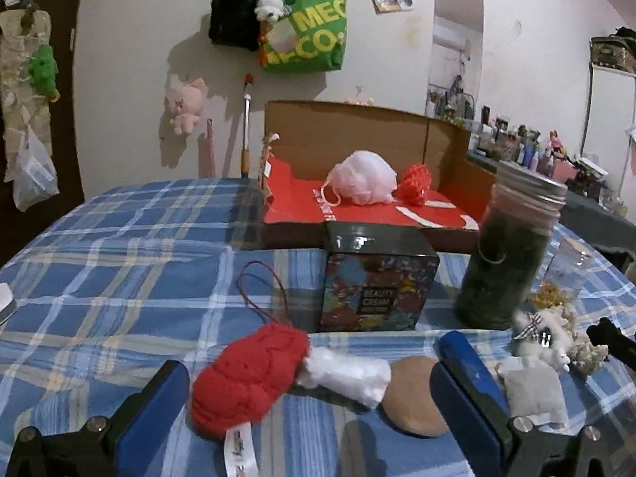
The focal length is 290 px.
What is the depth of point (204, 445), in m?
0.12
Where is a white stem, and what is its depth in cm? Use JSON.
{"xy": [345, 374], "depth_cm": 13.9}
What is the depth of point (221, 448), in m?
0.12
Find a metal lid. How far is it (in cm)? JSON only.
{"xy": [532, 179], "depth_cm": 13.7}
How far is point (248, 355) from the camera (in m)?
0.13
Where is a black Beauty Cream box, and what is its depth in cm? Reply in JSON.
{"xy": [377, 276], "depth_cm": 16.4}
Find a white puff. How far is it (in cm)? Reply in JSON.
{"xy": [363, 177], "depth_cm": 36.4}
